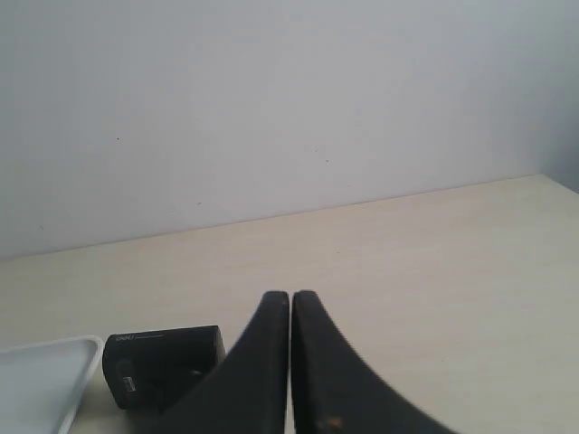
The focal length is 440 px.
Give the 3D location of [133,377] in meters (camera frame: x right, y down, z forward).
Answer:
(-0.124, 0.143, 0.361)

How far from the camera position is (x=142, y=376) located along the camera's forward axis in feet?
1.182

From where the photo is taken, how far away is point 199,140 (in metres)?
0.648

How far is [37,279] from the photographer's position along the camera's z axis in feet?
2.078

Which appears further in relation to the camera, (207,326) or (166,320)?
(166,320)

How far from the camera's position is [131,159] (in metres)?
0.652

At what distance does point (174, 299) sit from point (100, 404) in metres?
0.153

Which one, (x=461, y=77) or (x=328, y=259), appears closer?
(x=328, y=259)

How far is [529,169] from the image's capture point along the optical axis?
707mm

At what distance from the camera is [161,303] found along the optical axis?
0.538m

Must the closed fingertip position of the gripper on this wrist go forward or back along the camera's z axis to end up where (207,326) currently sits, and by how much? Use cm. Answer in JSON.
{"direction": "forward", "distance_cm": 25.5}

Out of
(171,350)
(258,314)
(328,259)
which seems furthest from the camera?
(328,259)

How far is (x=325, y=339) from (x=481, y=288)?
440mm

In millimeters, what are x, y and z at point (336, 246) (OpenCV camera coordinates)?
(64, 64, 600)

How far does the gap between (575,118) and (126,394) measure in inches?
27.59

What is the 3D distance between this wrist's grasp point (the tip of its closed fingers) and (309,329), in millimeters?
27

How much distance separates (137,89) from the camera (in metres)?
0.611

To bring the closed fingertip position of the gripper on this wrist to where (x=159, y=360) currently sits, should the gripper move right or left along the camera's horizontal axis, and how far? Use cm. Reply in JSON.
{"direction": "left", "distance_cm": 10.4}

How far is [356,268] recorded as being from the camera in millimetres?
544

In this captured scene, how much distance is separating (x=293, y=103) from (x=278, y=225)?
184 millimetres

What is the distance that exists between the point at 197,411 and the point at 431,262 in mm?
507

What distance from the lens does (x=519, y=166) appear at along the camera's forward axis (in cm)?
70.3

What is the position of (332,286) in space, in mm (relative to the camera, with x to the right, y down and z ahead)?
(51, 101, 518)

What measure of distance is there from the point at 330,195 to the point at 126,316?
0.342 metres

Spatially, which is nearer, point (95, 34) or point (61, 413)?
point (61, 413)

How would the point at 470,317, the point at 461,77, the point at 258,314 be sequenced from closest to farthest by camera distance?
the point at 258,314
the point at 470,317
the point at 461,77

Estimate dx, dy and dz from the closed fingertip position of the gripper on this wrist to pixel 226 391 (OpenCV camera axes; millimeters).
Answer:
(-11, -3, -48)
